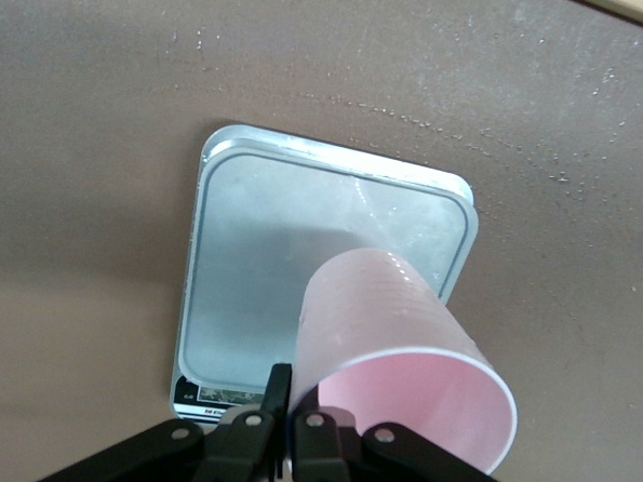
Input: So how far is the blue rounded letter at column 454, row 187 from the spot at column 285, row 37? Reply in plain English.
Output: There isn't a blue rounded letter in this view.
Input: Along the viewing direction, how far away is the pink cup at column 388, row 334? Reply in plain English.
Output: Approximately 4.8 in.
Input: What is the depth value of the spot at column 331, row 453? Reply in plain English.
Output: I'd say 3.8 in.
